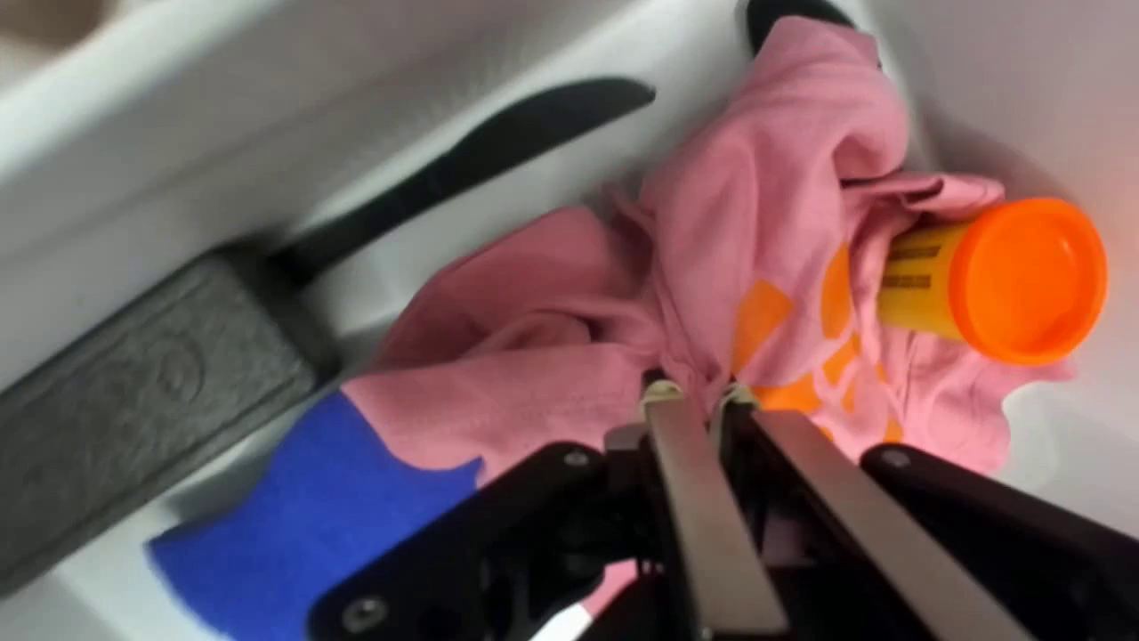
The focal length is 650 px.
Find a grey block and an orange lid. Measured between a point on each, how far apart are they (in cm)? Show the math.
Grey block: pixel (211, 354), depth ≈ 20.6 cm
Orange lid: pixel (1029, 261), depth ≈ 20.2 cm
Difference across the image ≈ 25.7 cm
Depth difference = 20.6 - 20.2 = 0.4 cm
Straight-line distance = √(difference across the image² + depth difference²) = √(25.7² + 0.4²) = 25.7 cm
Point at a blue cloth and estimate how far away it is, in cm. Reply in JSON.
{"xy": [338, 504], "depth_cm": 20.8}
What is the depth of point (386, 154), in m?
0.222
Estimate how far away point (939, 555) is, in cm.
8.8
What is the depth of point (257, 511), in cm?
21.0
